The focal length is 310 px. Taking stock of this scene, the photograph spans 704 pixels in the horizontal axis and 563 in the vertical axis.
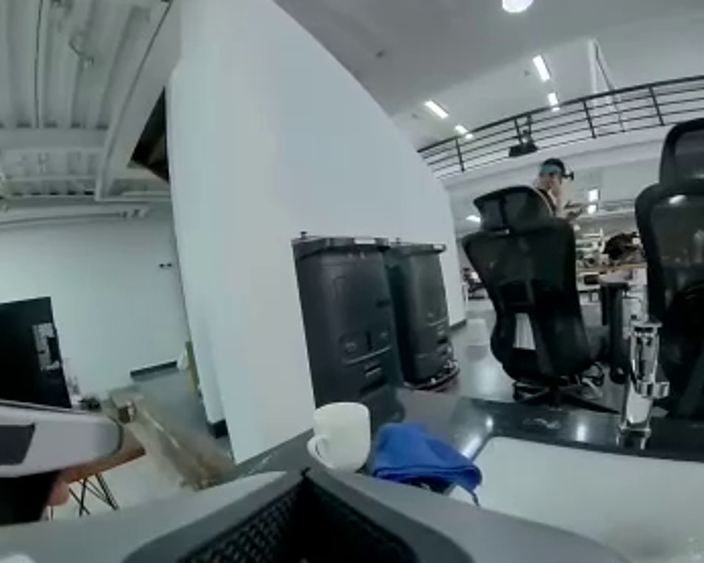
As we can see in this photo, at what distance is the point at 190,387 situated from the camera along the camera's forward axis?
2827 mm

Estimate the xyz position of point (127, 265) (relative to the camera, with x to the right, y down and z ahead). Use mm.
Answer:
(-2899, -285, 3390)

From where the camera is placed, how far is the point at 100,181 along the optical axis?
2640 millimetres

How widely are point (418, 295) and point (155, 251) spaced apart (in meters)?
3.58

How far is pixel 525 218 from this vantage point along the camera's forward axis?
1.10 m

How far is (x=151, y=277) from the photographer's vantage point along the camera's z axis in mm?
3631

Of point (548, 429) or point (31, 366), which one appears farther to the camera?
point (31, 366)

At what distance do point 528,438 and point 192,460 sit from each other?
166.4 cm

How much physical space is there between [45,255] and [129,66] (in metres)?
2.65

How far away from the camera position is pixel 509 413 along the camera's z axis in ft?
1.65

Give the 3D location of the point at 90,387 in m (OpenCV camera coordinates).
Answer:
(-3.208, 1.237, 2.834)

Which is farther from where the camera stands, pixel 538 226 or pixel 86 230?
pixel 86 230

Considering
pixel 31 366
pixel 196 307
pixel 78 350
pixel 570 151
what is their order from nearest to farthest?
pixel 31 366 → pixel 196 307 → pixel 78 350 → pixel 570 151

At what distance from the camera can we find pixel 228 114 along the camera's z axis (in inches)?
33.90

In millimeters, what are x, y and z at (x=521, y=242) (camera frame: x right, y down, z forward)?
(659, -159, 1144)

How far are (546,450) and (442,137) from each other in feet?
23.64

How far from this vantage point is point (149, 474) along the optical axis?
1624 mm

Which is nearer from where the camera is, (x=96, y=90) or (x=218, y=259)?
(x=218, y=259)

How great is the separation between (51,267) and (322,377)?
12.298 feet

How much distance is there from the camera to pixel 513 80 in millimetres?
5089

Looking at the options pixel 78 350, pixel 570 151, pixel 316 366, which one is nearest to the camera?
pixel 316 366

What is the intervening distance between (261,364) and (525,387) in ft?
5.02

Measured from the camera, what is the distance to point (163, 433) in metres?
1.78
